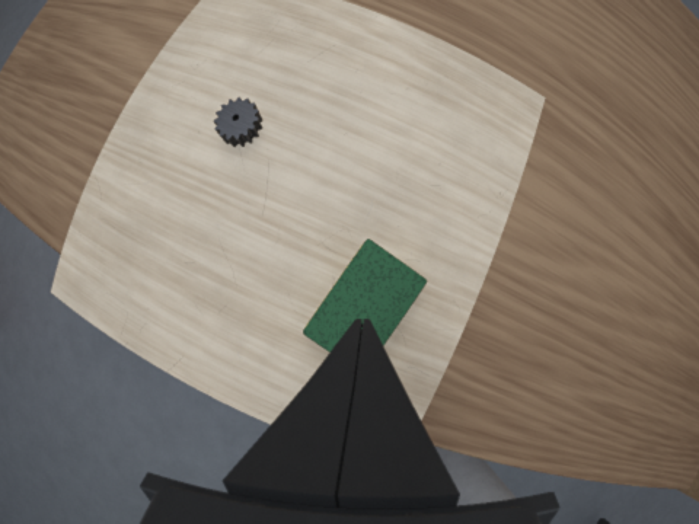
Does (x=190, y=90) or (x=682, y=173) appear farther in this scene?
(x=682, y=173)

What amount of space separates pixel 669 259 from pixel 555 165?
8.34 inches

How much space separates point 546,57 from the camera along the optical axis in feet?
0.978

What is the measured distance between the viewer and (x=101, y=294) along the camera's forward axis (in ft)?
0.894

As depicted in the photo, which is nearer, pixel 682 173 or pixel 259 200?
pixel 259 200

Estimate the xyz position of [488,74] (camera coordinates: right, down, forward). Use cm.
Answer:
(13.6, -19.0, 29.3)

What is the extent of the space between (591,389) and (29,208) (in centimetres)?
65.2

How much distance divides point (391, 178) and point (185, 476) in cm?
107.3

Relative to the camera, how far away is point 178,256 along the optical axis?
0.908 feet

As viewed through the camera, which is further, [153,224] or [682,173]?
[682,173]

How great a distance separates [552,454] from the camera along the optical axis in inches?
11.18

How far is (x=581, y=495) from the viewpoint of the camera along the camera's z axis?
0.888 m

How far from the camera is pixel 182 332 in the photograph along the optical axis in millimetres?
275

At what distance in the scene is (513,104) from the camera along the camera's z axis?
293 millimetres

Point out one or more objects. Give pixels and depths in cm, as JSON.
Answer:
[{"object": "gear", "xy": [238, 121], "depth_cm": 26.2}, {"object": "sponge", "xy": [366, 296], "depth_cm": 25.6}]

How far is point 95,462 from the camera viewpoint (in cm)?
83.2

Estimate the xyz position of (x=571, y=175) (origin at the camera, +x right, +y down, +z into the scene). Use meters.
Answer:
(0.225, -0.090, 0.294)

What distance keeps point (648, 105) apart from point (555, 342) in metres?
0.354
